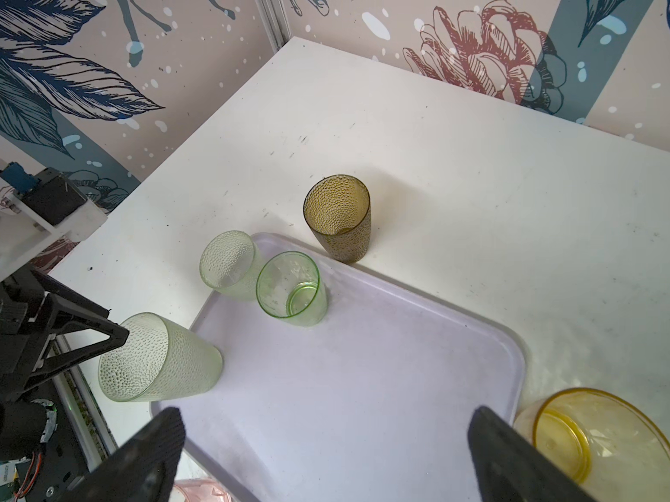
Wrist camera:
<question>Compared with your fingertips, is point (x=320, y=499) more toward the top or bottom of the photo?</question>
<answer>bottom</answer>
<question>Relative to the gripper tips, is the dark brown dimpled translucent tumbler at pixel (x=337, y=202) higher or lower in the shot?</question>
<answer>higher</answer>
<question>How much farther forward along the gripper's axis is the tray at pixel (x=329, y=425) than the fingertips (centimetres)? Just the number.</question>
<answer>14.6</answer>
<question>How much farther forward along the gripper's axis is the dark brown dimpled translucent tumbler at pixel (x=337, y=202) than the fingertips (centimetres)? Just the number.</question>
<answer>30.4</answer>
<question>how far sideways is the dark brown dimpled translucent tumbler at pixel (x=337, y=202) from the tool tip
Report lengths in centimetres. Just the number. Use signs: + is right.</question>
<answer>1.9</answer>
